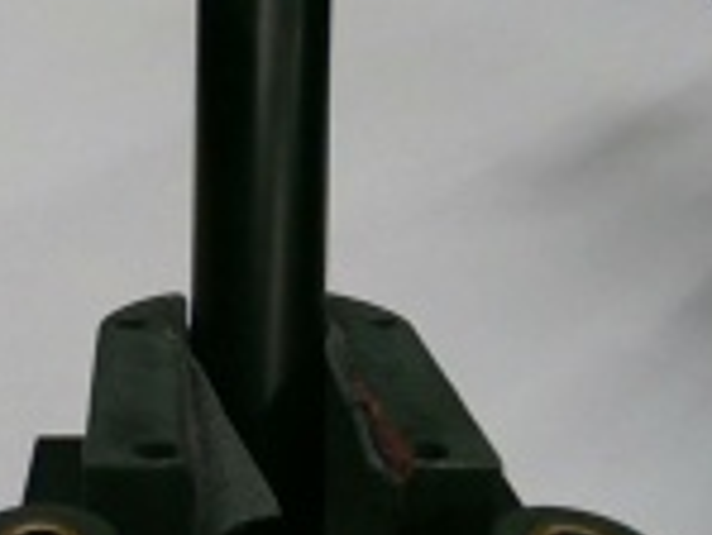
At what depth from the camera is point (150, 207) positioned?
274 mm

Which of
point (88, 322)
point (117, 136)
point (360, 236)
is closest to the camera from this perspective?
point (88, 322)

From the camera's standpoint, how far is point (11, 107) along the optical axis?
303 mm

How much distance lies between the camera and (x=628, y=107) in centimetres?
36.6

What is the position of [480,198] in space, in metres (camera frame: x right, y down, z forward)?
(0.033, -0.019, 0.306)

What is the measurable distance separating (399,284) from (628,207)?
0.083 meters

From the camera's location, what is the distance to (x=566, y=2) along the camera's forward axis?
1.424 ft

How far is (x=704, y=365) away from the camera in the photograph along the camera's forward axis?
0.261 meters

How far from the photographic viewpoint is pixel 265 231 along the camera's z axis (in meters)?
0.083

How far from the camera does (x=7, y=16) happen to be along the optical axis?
0.354 meters

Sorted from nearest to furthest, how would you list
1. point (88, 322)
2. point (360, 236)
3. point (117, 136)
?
point (88, 322) → point (360, 236) → point (117, 136)

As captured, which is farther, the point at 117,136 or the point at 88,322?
the point at 117,136

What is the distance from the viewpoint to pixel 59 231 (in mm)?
258

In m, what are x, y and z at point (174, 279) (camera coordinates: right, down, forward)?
(-0.045, 0.003, 0.251)

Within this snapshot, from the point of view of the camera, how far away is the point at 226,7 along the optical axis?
0.276 ft

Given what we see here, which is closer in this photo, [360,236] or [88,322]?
[88,322]

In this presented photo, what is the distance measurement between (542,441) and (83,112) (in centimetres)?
16.7

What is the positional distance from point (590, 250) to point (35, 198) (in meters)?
0.147

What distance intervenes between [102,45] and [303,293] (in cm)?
28.6

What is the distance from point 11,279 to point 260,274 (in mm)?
174

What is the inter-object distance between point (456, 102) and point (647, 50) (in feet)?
0.311

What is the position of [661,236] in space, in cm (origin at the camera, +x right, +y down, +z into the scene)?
(8.0, -0.8, 30.4)
